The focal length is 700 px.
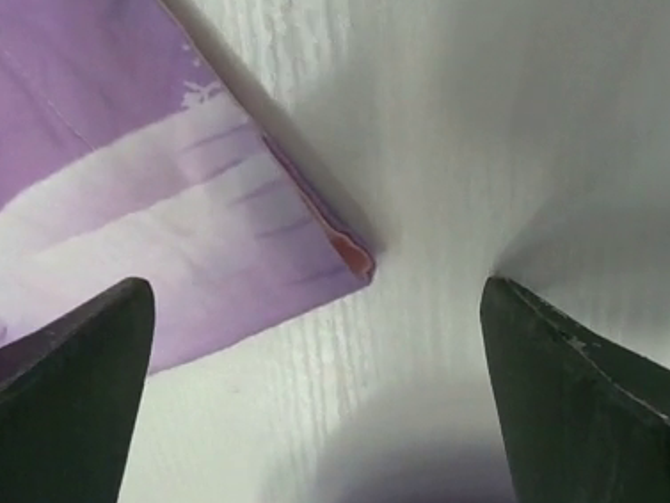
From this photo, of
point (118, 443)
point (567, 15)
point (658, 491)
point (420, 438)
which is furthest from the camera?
point (420, 438)

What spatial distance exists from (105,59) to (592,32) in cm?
9.8

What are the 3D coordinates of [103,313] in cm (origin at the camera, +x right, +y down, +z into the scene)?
(-3.9, 1.0, 11.8)

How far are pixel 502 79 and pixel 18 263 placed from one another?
15.7 centimetres

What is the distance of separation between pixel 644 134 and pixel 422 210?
4.4cm

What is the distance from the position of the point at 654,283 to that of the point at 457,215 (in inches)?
1.48

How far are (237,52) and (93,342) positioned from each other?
0.060 meters

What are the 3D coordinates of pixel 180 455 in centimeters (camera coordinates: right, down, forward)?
(-5.3, 6.9, 24.2)

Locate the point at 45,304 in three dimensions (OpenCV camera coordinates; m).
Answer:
(-0.089, 0.016, 0.216)

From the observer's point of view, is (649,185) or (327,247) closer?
(649,185)

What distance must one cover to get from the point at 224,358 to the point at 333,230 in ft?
0.211

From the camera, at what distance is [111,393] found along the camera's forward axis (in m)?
0.122

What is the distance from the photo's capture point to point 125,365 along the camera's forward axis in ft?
0.426

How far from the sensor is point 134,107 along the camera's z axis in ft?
0.495

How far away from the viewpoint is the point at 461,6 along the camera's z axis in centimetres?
10.9

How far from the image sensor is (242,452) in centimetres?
22.4

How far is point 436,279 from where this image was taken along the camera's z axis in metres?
0.148

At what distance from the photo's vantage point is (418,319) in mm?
157

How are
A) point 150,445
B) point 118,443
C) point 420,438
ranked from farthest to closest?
point 150,445 → point 420,438 → point 118,443

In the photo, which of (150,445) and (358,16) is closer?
(358,16)

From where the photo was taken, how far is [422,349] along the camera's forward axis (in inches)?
6.40

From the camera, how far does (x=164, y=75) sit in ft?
0.467

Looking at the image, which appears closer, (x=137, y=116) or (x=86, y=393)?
(x=86, y=393)
